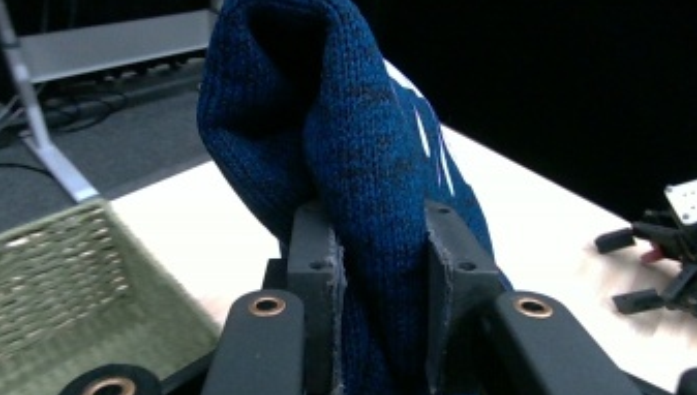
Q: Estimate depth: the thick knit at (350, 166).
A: 3.5 inches from the camera.
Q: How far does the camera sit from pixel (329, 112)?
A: The depth is 3.5 inches.
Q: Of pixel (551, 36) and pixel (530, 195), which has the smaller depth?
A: Pixel (530, 195) is the nearer one.
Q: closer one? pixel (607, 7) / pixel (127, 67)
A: Pretty sure it's pixel (607, 7).
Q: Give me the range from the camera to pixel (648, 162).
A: About 41.8 inches.
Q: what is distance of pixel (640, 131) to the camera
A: 41.7 inches from the camera.
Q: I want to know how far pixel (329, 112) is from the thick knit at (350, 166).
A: About 0.5 inches apart.
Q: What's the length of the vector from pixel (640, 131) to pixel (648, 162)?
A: Around 2.9 inches, point to point.
